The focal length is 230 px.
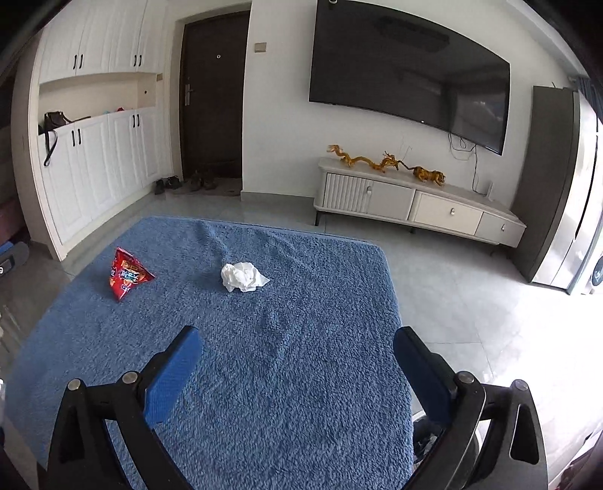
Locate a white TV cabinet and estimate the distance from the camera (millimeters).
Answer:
(415, 204), 1331 millimeters

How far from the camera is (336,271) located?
389 mm

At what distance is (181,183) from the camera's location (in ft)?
6.891

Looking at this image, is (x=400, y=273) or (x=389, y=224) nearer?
(x=400, y=273)

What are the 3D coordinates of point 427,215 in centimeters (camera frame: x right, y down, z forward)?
(86.9, -31.6, 135.8)

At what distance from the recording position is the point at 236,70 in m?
1.594

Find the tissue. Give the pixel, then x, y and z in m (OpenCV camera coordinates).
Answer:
(243,277), at (-0.078, 0.022, 0.327)

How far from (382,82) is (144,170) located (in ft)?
7.223

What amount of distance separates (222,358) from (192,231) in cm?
31.9

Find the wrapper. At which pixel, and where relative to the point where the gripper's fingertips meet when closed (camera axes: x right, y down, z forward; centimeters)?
(126, 277), offset (-27.9, -1.2, 17.1)

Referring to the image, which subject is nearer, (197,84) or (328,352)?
(328,352)

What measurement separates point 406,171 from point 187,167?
2.214 m

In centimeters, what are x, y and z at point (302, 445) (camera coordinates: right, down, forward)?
(0.4, 17.3, 16.8)

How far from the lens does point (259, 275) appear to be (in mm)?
356

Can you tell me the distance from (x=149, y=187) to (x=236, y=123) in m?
1.102

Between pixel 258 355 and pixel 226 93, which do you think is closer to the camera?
pixel 258 355

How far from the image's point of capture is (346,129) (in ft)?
4.441

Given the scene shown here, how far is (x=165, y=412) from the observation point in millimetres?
63

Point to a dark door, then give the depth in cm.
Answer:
(213, 98), 178.2 cm

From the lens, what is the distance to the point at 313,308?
31.9 centimetres

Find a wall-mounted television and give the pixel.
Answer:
(407, 72)

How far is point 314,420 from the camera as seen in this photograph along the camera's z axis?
7.54 inches
